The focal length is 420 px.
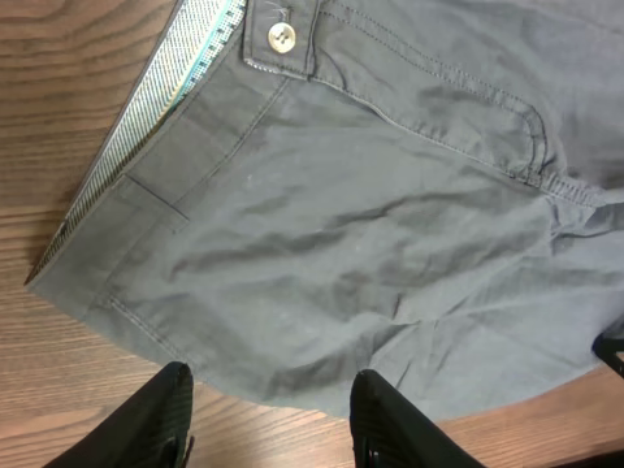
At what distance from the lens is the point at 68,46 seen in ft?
0.683

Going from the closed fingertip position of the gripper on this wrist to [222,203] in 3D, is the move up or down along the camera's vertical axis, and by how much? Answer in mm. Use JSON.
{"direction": "up", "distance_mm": 53}

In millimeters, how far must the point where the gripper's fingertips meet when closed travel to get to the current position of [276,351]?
236

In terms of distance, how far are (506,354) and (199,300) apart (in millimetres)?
278

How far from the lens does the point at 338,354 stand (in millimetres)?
339

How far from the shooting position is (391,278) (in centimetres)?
32.6

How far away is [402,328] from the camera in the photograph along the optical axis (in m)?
0.348

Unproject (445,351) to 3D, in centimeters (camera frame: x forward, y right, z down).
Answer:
(37.0, 11.2, 10.0)

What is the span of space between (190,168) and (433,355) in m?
0.256

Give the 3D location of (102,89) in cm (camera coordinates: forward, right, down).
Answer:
(22.1, -11.5, -7.9)

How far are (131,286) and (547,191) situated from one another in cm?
30.9

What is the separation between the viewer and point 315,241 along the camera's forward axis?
29.7 centimetres

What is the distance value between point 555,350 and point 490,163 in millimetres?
205

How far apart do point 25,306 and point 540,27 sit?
374mm

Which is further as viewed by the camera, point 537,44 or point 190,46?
point 537,44

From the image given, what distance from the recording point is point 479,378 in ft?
1.297

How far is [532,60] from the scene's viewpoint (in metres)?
0.288

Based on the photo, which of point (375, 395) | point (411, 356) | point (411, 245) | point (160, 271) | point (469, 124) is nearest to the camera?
point (375, 395)

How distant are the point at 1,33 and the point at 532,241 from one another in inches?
14.65

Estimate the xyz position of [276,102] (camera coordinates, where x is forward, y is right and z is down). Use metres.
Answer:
(0.248, -0.022, -0.078)

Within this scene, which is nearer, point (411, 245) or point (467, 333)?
point (411, 245)

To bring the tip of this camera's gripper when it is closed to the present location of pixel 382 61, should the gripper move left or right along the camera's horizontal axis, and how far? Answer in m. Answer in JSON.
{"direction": "right", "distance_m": 0.052}

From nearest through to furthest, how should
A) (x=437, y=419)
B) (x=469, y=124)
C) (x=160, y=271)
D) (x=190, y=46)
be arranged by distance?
(x=190, y=46), (x=160, y=271), (x=469, y=124), (x=437, y=419)

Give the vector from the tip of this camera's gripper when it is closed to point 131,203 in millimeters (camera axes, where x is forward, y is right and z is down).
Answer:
(154, -100, -53)

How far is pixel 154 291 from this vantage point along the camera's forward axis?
273 mm

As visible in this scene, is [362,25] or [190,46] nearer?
[190,46]

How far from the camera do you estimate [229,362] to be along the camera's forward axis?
0.313 metres
